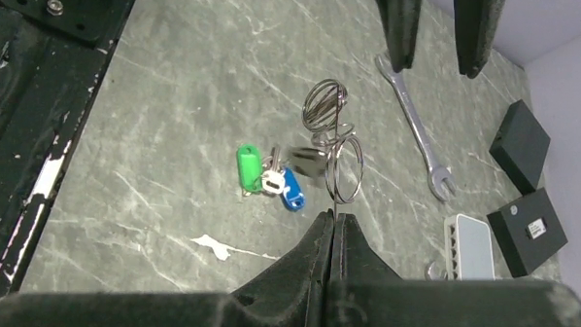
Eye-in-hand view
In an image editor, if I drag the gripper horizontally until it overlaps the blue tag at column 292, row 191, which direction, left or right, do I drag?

Left.

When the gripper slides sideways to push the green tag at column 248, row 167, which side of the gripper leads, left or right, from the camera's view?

Left.

